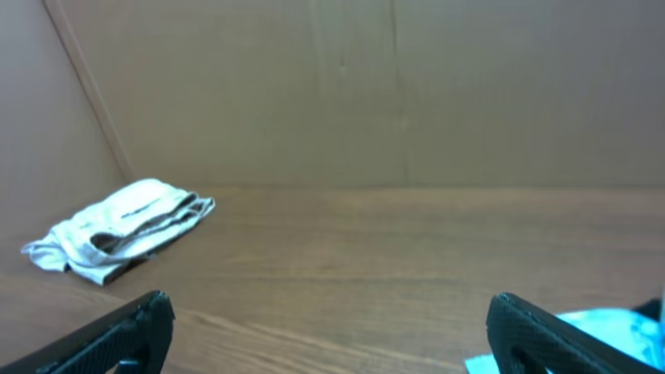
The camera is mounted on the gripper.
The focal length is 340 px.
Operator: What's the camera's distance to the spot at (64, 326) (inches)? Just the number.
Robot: 18.6
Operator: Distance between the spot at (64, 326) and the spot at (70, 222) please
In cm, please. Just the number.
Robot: 26.7
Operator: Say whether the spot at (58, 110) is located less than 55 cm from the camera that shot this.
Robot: No
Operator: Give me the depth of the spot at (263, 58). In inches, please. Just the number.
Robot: 26.4
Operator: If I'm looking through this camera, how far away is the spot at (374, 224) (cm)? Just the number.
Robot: 57.1
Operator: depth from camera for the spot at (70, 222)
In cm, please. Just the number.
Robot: 66.2
